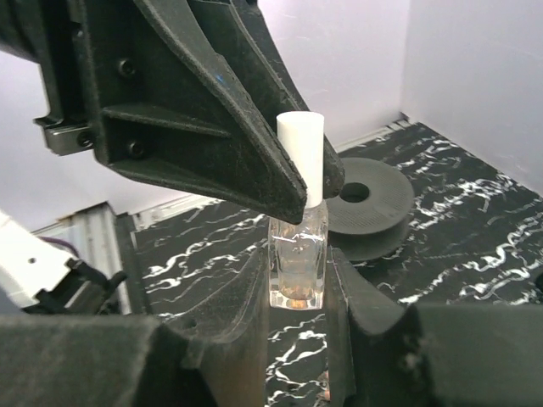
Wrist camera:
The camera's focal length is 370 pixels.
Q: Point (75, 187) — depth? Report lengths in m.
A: approx. 0.748 m
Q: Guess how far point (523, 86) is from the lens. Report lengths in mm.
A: approx. 614 mm
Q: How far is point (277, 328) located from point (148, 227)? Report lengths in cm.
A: approx. 34.1 cm
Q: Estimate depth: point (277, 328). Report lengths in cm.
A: approx. 52.7 cm
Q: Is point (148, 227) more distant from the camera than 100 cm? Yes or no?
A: no
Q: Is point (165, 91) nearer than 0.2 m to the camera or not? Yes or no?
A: yes
